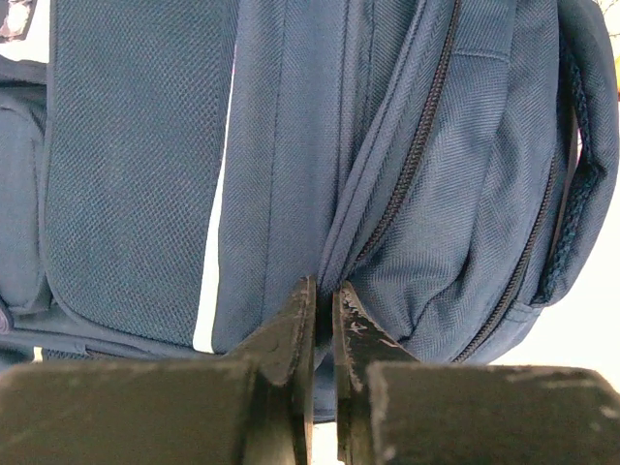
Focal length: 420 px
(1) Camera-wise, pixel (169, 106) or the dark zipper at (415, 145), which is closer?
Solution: The dark zipper at (415, 145)
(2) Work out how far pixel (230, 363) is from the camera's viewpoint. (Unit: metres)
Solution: Approx. 0.038 metres
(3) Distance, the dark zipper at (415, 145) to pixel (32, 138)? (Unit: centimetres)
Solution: Approx. 18.9 centimetres
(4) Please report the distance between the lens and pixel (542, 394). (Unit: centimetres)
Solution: Approx. 3.1 centimetres
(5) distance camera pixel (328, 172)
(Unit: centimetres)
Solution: Approx. 13.8 centimetres
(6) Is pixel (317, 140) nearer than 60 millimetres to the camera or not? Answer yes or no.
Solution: No
